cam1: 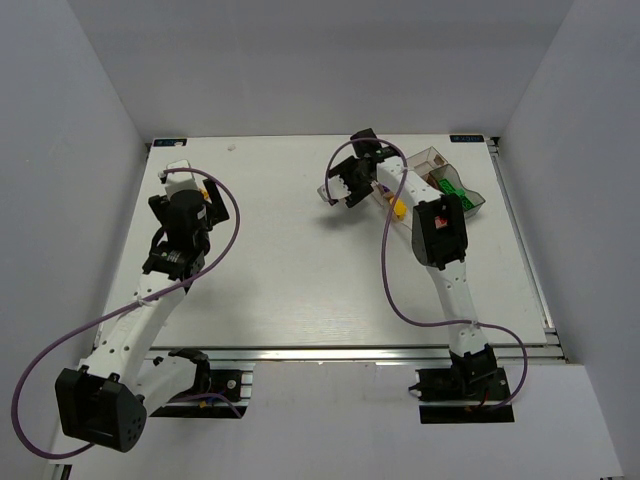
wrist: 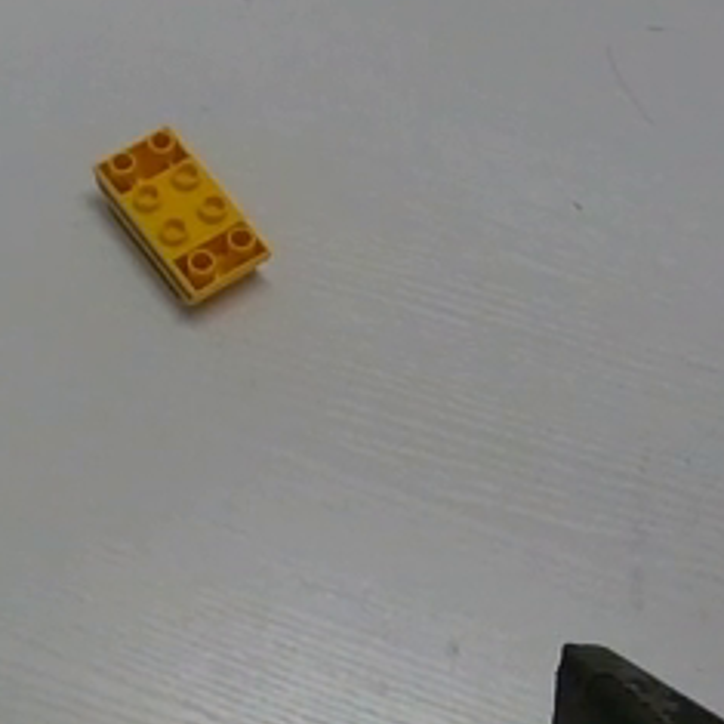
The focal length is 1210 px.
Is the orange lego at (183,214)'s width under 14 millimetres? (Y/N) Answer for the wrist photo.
N
